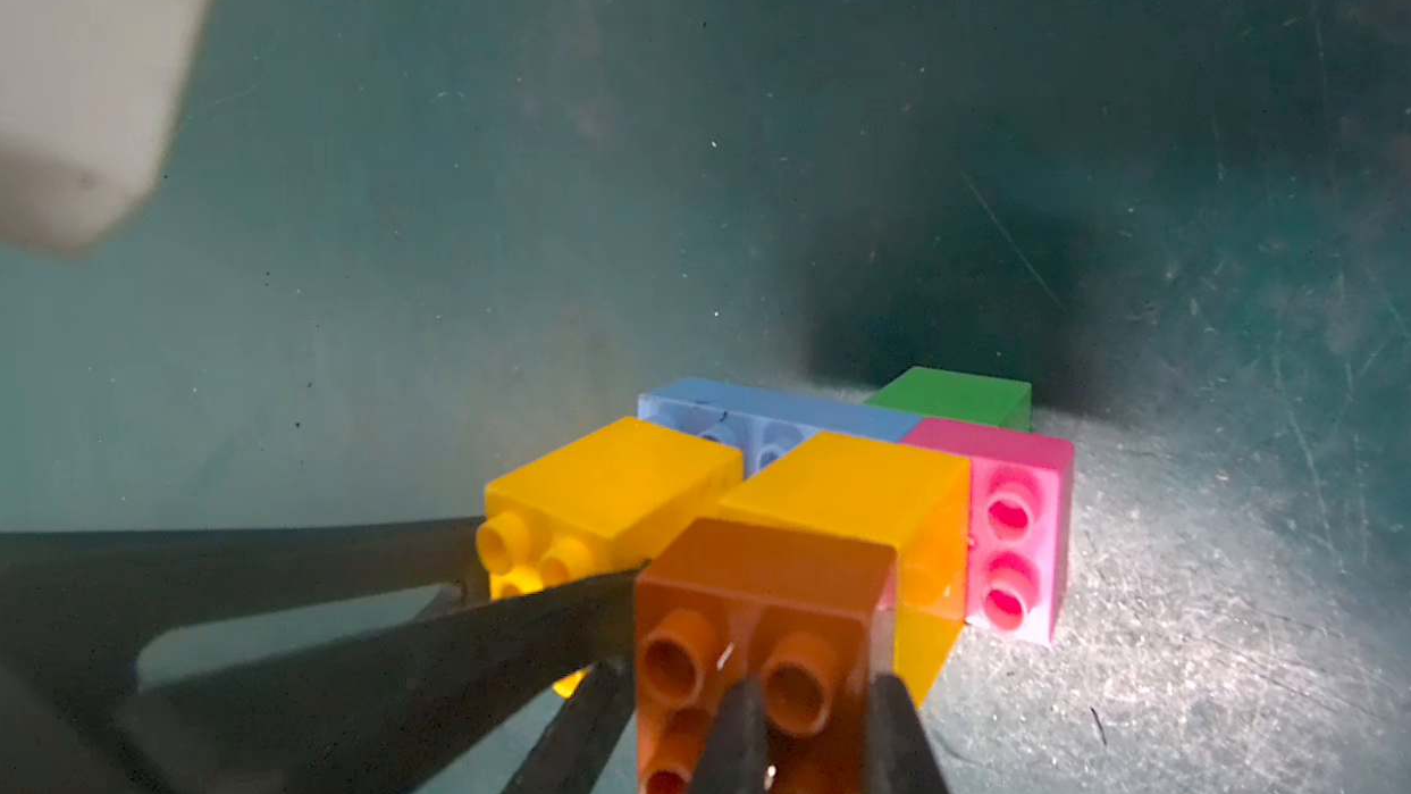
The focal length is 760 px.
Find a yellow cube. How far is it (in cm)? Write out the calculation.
Position in the image: (842, 487)
Edge pixels: (799, 447), (965, 603)
Apparent size = √((965 − 799)² + (603 − 447)²) = 228 px
Actual size ≈ 3.7 cm
Depth = focal length × actual size ÷ apparent size = 760 × 3.7 ÷ 228 = 12.3 cm
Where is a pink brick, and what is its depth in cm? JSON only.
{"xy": [1017, 464], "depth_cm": 12.9}
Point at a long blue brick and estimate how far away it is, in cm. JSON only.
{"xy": [759, 421], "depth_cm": 15.8}
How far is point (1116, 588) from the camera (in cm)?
19.0
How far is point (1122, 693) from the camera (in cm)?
19.3
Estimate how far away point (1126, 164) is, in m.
0.180
